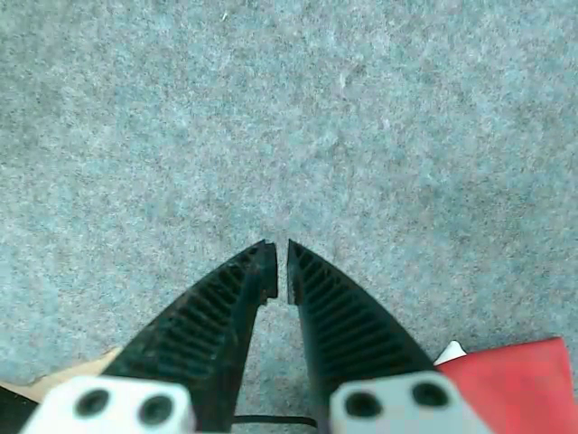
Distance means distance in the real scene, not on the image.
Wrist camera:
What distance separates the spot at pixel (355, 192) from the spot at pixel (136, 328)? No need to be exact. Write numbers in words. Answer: fifteen centimetres
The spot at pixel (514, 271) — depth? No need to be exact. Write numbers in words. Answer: twenty-five centimetres
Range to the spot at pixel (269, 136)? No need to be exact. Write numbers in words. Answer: twenty-two centimetres
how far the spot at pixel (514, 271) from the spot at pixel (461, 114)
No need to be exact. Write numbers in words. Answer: ten centimetres
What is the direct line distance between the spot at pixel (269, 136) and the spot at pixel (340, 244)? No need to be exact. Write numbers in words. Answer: seven centimetres
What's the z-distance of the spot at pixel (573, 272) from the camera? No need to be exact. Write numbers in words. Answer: twenty-six centimetres
